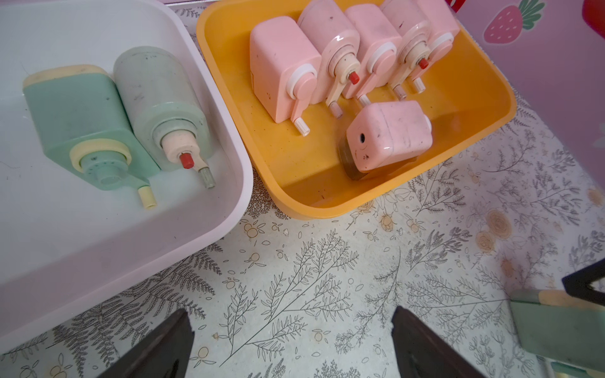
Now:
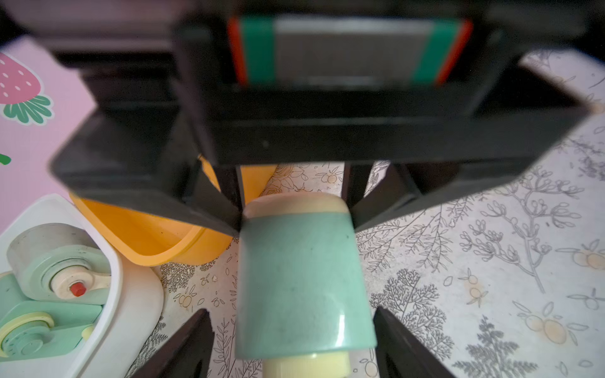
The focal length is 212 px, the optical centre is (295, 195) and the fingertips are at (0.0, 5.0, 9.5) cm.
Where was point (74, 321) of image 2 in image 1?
[138, 171]
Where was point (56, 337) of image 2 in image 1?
[124, 179]
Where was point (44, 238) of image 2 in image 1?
[172, 77]
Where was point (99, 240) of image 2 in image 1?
[232, 129]
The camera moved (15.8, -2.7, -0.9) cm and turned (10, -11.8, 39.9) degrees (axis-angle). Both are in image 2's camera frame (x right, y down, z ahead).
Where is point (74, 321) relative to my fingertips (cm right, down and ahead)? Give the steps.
Same point in image 1: (138, 171)
Lens distortion: small
Without the rotation = (138, 171) rotated by (-10, 11.8, -39.9) degrees = (221, 290)
Shift in x = 221 - 74 = 147 px
Pixels from centre = 221 - 295 = -74 px
Depth = (focal length * move right - pixels from centre * move ahead) / shift = (212 * 15.8 - (-74) * (-0.9)) / 147 = (3349.6 - 66.6) / 147 = 3283 / 147 = 22.3 cm
Right of the camera ≈ -23.4 cm
Down from the camera ≈ 12.5 cm
From the fingertips = (right, down, depth) - fingertips = (-23.4, 12.5, 22.3) - (0.0, 5.0, 9.5) = (-23.4, 7.5, 12.8) cm
Would closing now pinch that exact spot? no
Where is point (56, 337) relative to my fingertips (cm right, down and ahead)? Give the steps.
Same point in image 1: (124, 179)
Lens distortion: small
Without the rotation = (124, 179) rotated by (-10, 11.8, -39.9) degrees = (216, 304)
Shift in x = 216 - 56 = 160 px
Pixels from centre = 216 - 295 = -79 px
Depth = (focal length * move right - pixels from centre * move ahead) / shift = (212 * 15.8 - (-79) * (-0.9)) / 160 = (3349.6 - 71.1) / 160 = 3278.5 / 160 = 20.5 cm
Right of the camera ≈ -23.3 cm
Down from the camera ≈ 12.9 cm
From the fingertips = (right, down, depth) - fingertips = (-23.3, 12.9, 20.5) - (0.0, 5.0, 9.5) = (-23.3, 7.9, 11.0) cm
Would closing now pinch that exact spot? no
